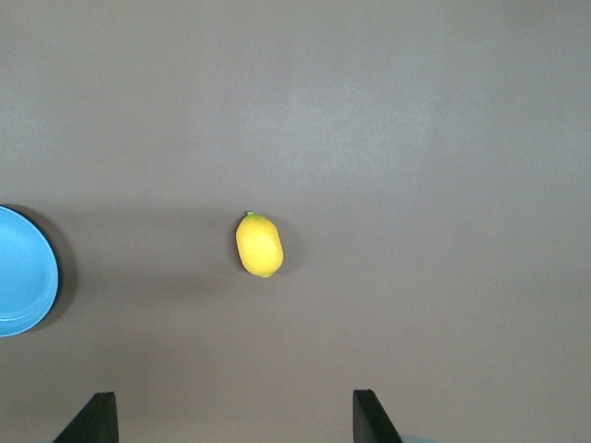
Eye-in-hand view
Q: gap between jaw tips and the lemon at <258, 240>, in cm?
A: 37.5 cm
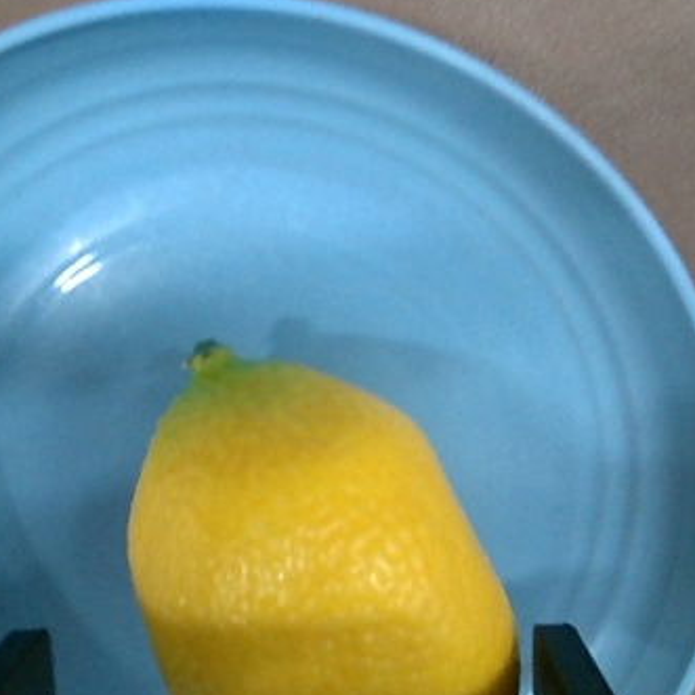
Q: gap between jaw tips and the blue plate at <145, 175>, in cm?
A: 9.7 cm
